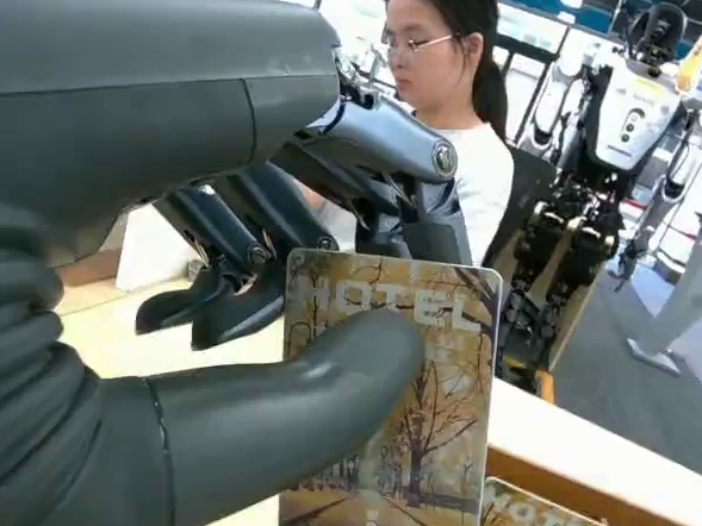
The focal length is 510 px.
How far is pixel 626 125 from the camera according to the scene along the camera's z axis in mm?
1827

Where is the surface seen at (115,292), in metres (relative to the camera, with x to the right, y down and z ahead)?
(-0.218, 0.027, 0.508)

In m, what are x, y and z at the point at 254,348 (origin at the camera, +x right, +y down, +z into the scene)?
(-0.090, 0.081, 0.502)

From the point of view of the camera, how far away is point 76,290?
49.2 cm

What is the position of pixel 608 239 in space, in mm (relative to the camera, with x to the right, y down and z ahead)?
(1011, -92, 1894)

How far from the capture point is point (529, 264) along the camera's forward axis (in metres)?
2.092

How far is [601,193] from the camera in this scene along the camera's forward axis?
2001mm

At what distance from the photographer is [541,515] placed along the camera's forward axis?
0.189 metres

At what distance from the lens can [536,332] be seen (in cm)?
209.8

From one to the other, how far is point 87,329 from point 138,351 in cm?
4.6

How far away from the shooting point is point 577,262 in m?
1.970

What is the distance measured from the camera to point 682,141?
189.2 centimetres

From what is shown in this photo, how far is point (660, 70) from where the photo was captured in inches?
71.48
